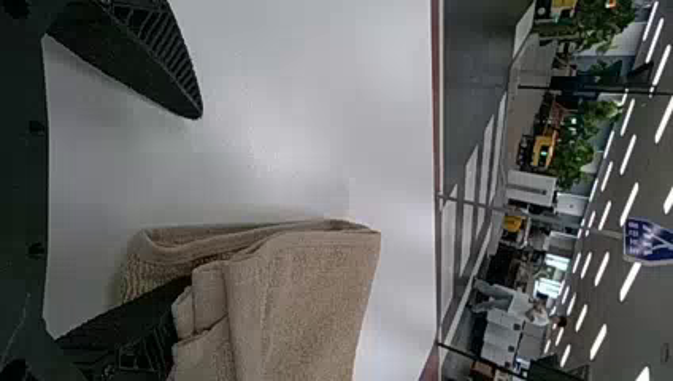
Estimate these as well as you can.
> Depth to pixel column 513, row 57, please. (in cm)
I'd estimate 557.1 centimetres.
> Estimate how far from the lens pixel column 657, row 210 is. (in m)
Maybe 5.777 metres.
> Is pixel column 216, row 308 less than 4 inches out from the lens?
No
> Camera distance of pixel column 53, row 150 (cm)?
Approximately 12.9 centimetres.
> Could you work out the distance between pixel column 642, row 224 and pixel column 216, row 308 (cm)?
That's roughly 361.2 centimetres.
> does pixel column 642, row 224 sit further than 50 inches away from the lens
Yes
